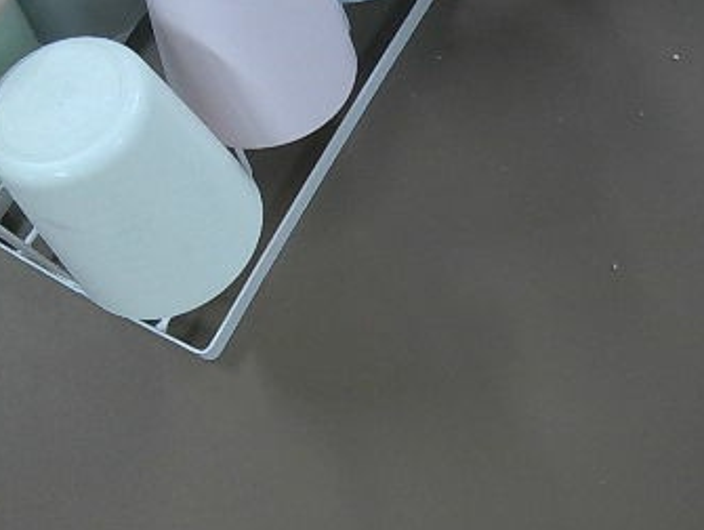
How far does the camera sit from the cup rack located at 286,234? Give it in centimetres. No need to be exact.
46 centimetres, roughly.
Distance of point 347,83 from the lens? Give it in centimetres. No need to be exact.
39 centimetres from the camera.
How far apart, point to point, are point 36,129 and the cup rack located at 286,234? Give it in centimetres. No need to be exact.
About 17 centimetres, straight-line.
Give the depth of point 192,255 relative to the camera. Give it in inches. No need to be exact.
Point 192,255 sits about 14 inches away.
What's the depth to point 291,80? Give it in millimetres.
Looks like 366 millimetres.
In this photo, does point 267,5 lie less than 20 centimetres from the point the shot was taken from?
nope
